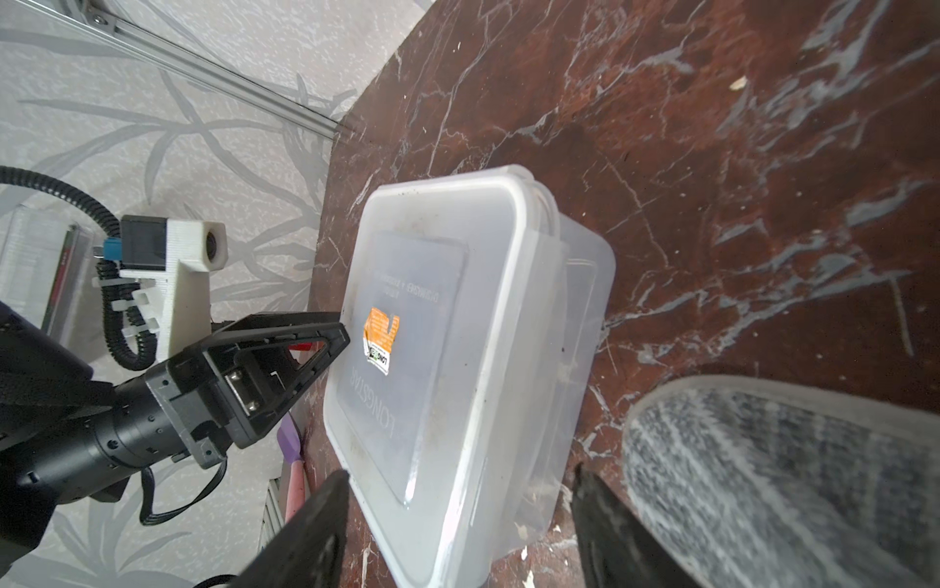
Distance from the claw tips to the grey cloth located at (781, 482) is estimated at ten centimetres.
